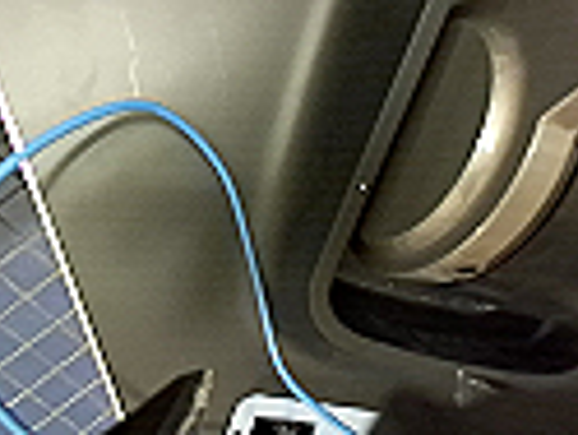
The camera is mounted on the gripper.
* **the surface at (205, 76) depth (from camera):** 0.194 m
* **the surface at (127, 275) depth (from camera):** 0.196 m
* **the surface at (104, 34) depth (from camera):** 0.178 m
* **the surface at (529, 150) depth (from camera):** 0.141 m
